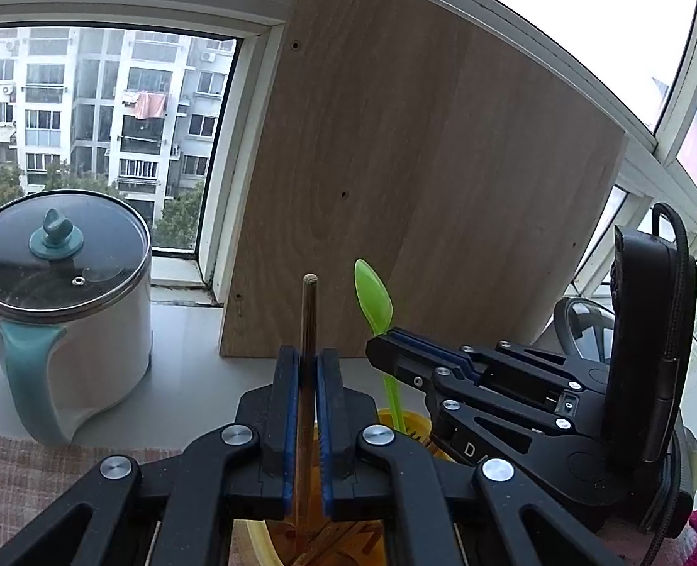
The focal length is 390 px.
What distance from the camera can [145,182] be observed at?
403mm

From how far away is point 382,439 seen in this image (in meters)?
0.082

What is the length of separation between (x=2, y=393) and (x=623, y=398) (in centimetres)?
46.3

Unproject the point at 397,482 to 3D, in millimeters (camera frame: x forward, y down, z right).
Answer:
(68, 39, 10)

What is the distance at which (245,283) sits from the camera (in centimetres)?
37.4

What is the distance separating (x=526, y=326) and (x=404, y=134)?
424 mm

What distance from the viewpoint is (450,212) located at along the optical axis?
0.415m

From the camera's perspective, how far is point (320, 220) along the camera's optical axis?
0.365 meters

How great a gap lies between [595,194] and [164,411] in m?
0.646

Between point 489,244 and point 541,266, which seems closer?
point 489,244

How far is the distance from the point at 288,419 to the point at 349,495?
2.4 centimetres

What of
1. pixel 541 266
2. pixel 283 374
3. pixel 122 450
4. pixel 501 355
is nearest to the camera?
pixel 283 374

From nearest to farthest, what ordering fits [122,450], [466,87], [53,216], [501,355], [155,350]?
[501,355]
[53,216]
[122,450]
[466,87]
[155,350]

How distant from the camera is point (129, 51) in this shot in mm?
296

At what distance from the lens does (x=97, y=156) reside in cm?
35.8

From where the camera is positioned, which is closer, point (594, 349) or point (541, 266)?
point (594, 349)

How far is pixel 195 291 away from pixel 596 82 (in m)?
0.726

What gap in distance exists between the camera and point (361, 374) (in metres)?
0.476

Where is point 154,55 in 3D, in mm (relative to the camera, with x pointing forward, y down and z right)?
(309, -232, -193)

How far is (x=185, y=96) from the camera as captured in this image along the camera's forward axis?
13.90 inches

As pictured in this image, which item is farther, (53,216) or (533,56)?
(533,56)

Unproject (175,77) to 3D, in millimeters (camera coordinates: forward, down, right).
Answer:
(334, -216, -177)

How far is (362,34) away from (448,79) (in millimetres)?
99
